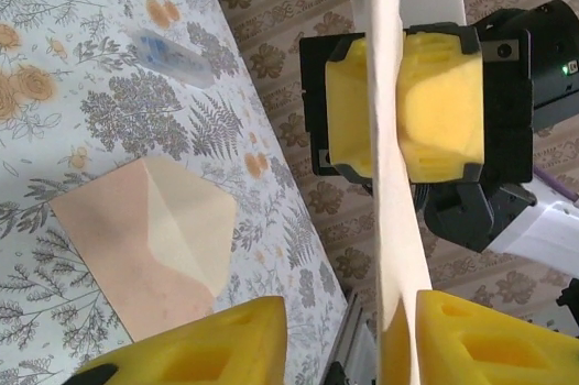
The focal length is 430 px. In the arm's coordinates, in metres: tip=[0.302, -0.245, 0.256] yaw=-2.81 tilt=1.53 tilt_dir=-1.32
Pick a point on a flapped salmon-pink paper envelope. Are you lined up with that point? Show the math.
Flapped salmon-pink paper envelope: at (149, 227)
Where the gripper would land if lowered vertically: (347, 313)
Error right in the image ~ 0.076 m (measured in the arm's xy plane; from this camera angle, the point appears left of the landing spot)
Error up in the image ~ 0.238 m
Image right, in the arm's axes = (cos(yaw), sin(yaw)) = (cos(-2.81), sin(-2.81)) = (-0.946, -0.326)
Image up, in the arm's axes = (-sin(yaw), cos(yaw)) = (0.326, -0.946)
Move = error right * image right + error up * image up = 0.076 * (-0.946, -0.326) + 0.238 * (0.326, -0.946) = (0.006, -0.250) m
Goal = tip + move = (0.302, -0.245) + (0.006, -0.250) = (0.308, -0.495) m
Distance to move = sqrt(0.006**2 + (-0.250)**2) = 0.250 m
Lined up (within 0.02 m)? 0.250 >= 0.02, so no
